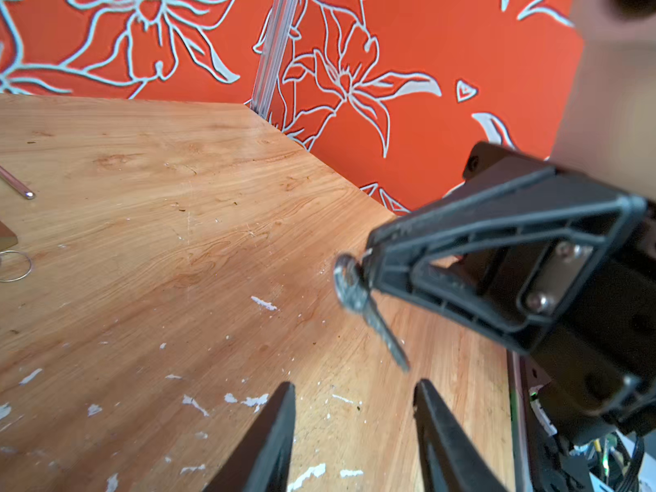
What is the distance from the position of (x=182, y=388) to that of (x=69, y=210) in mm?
206

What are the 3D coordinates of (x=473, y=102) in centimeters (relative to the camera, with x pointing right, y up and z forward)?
(28.7, 26.4, 50.9)

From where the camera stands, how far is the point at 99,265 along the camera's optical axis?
262mm

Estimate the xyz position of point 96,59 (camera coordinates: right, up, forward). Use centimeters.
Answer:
(-34.9, 26.6, 44.6)

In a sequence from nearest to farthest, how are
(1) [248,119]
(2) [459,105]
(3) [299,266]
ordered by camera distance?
(3) [299,266], (2) [459,105], (1) [248,119]

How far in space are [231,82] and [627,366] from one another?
76.2 cm

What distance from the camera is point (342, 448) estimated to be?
0.23 meters

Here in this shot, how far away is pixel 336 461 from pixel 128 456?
13.7cm

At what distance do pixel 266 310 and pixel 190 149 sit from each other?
29.9 centimetres

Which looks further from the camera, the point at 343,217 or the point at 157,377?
the point at 343,217

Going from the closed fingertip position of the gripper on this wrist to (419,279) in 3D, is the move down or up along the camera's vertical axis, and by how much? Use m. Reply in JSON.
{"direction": "up", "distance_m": 0.038}

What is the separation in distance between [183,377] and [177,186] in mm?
241

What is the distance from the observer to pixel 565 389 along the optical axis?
9.6 centimetres

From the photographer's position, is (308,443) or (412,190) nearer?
(308,443)

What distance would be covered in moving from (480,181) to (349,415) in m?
0.22

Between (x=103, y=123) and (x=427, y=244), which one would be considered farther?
(x=103, y=123)

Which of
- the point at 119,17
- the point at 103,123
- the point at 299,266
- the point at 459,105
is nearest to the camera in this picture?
the point at 299,266

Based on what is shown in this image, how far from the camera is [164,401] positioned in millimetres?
209

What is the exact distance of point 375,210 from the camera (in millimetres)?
560

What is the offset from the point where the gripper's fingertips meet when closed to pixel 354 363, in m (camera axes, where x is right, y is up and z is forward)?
(0.021, -0.065, 0.192)

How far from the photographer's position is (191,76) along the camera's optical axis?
0.57m

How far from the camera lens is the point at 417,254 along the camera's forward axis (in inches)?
3.36

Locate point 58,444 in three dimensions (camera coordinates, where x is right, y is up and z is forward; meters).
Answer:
(-0.153, -0.106, 0.178)

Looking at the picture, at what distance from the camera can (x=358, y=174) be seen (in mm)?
686

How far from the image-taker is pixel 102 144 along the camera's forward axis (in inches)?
14.84

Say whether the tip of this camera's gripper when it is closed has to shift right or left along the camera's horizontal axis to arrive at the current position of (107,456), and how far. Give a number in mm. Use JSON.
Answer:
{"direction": "left", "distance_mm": 137}

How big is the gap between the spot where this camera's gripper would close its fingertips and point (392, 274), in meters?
0.04
